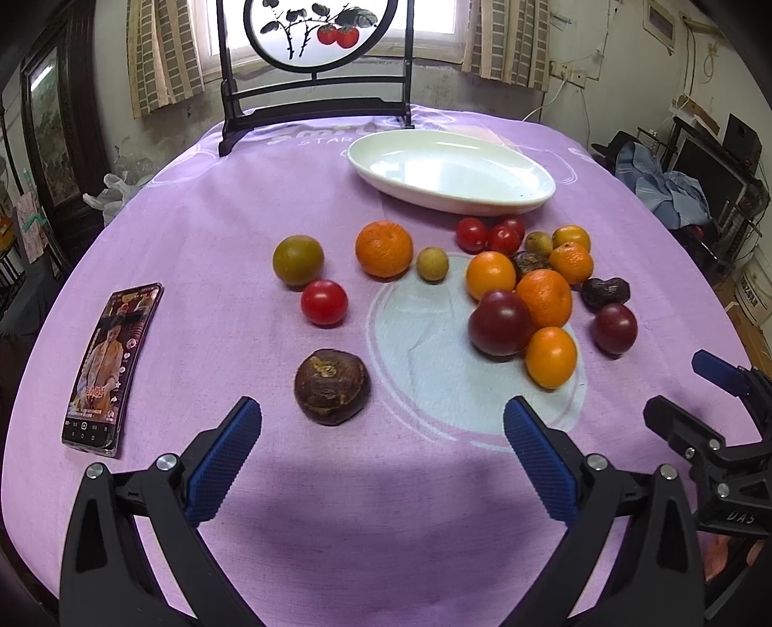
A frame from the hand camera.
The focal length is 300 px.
The picture puts the red tomato near (323,301) at a depth of 18.2 cm.
The true width of the dark brown wrinkled fruit near (333,379) is 4.0 cm.
Edge to edge, the red tomato near (323,301) spans 3.0 cm.
The camera sees the white oval plate at a depth of 34.3 cm.
